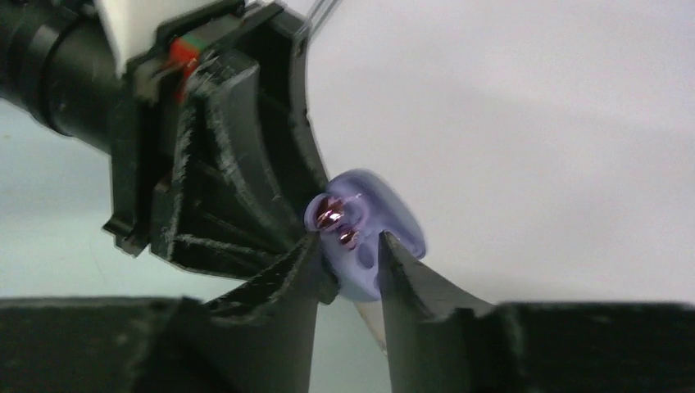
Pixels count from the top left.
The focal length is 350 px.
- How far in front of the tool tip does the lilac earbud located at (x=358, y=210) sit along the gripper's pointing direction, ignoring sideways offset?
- 18 mm
